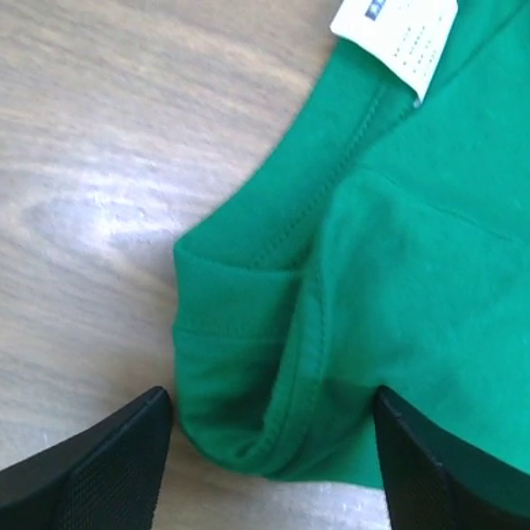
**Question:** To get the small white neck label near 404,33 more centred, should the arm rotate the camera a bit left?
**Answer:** No.

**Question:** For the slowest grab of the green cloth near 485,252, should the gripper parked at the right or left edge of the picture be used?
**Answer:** Left.

